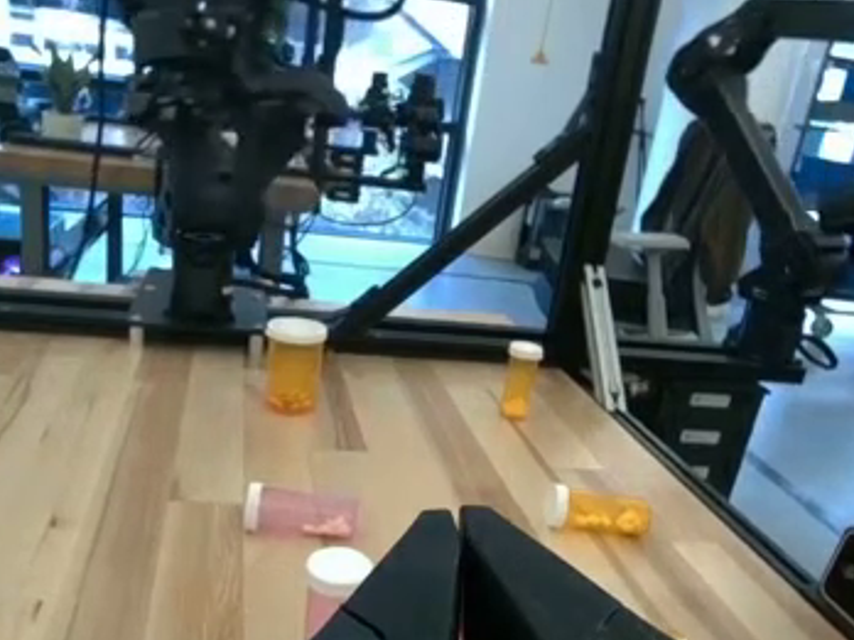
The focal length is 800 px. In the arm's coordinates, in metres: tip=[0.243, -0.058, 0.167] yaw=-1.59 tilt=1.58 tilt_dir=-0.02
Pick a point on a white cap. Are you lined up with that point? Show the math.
White cap: at (337, 565)
Spot straight below the gripper: below the image
Error right in the image ≈ -0.012 m
Error up in the image ≈ 0.185 m
Image right, in the arm's axes = (cos(yaw), sin(yaw)) = (cos(-1.59), sin(-1.59)) = (-0.019, -1.000)
Image up, in the arm's axes = (-sin(yaw), cos(yaw)) = (1.000, -0.019)
Move = error right × image right + error up × image up = -0.012 × (-0.019, -1.000) + 0.185 × (1.000, -0.019) = (0.185, 0.008) m
Goal = tip + move = (0.243, -0.058) + (0.185, 0.008) = (0.428, -0.050) m
Length of the move = √(0.185² + 0.008²) = 0.185 m
Lined up (within 0.02 m)? 0.185 ≥ 0.02, so no
